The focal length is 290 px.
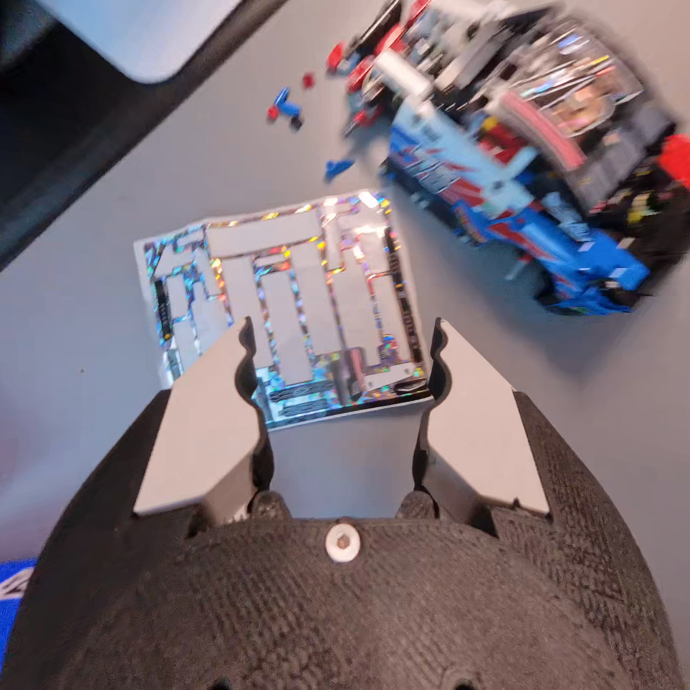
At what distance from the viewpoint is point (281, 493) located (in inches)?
8.41

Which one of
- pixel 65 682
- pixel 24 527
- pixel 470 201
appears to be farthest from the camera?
pixel 24 527

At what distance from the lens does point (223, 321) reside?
0.218 meters

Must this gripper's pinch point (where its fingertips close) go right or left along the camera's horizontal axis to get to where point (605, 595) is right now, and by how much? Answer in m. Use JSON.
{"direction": "right", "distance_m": 0.043}

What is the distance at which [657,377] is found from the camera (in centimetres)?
21.7

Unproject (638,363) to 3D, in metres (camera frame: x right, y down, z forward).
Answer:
(0.220, 0.014, 0.217)

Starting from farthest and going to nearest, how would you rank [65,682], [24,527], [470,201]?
1. [24,527]
2. [470,201]
3. [65,682]

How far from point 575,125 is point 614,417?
0.648ft

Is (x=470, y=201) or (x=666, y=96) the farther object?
(x=666, y=96)

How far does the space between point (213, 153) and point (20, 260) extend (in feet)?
0.544

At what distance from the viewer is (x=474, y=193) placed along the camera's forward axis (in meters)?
0.187

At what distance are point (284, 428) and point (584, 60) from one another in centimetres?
28.1

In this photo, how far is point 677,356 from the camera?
21.7 centimetres

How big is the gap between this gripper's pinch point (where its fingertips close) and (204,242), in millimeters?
141

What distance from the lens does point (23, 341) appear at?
0.709 feet

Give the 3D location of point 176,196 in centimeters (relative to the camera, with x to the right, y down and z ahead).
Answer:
(-12.8, -11.3, 22.1)

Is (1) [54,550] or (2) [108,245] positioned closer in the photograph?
(1) [54,550]

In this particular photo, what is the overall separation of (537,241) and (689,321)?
0.155 m

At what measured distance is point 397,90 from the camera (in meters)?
0.181

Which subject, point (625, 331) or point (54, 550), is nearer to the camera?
point (54, 550)

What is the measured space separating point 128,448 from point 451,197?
22.1cm

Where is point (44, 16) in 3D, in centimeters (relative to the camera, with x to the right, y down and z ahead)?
(-23.4, -25.5, 22.5)

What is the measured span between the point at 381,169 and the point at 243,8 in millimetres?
170

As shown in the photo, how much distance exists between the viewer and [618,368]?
21.7 centimetres

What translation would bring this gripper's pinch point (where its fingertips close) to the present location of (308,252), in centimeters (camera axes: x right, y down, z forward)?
(-2.8, -5.6, 6.7)

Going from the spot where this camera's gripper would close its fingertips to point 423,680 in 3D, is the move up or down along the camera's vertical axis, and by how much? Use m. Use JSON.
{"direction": "down", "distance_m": 0.057}

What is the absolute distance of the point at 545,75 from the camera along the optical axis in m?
0.153
